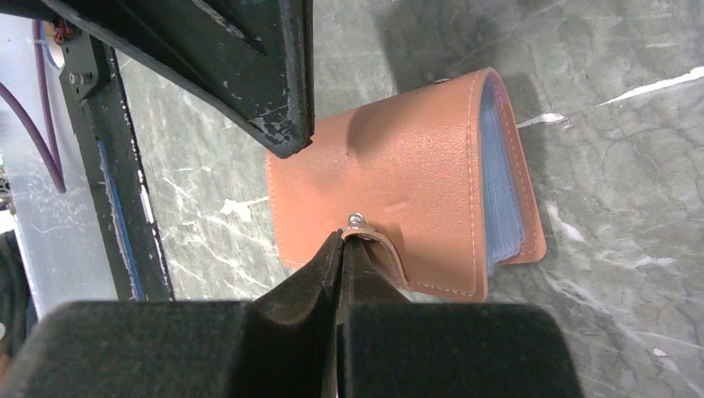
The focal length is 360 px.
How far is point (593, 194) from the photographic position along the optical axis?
0.121 m

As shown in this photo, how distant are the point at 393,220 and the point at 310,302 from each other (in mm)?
63

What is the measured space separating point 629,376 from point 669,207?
60mm

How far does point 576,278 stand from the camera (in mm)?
128

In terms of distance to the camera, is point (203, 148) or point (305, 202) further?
point (203, 148)

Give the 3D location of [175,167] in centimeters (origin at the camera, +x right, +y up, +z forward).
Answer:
(-14.4, 2.4, 28.1)

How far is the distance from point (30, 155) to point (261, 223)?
515mm

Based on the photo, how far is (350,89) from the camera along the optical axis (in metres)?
0.172

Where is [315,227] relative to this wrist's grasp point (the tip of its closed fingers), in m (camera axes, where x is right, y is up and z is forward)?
(-0.014, 0.005, 0.014)

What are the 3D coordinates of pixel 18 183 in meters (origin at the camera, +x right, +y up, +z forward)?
(-0.560, 0.023, 0.588)

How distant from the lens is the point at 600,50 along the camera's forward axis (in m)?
0.113

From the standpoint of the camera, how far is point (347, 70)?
0.172 m

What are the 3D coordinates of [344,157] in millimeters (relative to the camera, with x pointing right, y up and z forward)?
(-5, 16, 145)

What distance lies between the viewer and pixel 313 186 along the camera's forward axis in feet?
0.519

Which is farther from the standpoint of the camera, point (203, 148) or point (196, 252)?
point (196, 252)

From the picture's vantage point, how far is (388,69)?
159 millimetres

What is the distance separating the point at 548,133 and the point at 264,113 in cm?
9.7

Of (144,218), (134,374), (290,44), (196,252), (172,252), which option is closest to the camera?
(134,374)

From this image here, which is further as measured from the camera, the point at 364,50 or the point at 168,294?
the point at 168,294

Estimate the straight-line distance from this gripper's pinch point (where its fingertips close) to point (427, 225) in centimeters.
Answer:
3.9

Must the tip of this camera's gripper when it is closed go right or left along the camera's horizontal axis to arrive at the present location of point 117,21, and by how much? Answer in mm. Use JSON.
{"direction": "left", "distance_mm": 56}

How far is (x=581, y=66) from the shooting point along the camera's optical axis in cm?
11.7

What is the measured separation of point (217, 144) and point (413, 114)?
0.165 meters

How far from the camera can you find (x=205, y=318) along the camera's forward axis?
32 mm

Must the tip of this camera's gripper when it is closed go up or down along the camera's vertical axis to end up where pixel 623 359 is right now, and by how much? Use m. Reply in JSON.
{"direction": "down", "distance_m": 0.037}

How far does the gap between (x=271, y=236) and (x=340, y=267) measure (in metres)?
0.127

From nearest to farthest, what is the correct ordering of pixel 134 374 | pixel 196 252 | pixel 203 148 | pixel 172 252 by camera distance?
pixel 134 374, pixel 203 148, pixel 196 252, pixel 172 252
